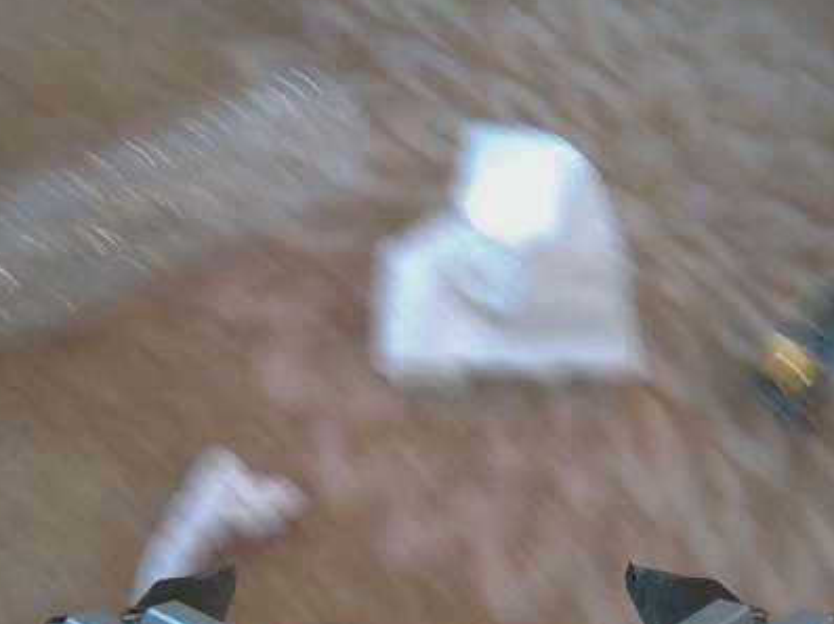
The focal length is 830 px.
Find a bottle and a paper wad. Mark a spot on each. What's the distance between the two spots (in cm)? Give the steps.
Bottle: pixel (112, 221), depth ≈ 34.3 cm
Paper wad: pixel (507, 272), depth ≈ 37.2 cm
Offset across the image ≈ 16.9 cm
Depth offset = 37.2 − 34.3 = 2.9 cm
Straight-line distance = √(offset across the image² + depth offset²) = √(16.9² + 2.9²) = 17.1 cm
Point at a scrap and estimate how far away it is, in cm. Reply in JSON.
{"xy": [225, 509], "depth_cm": 33.9}
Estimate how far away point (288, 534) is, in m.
0.350
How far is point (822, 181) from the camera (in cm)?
49.0
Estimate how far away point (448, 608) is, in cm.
35.0
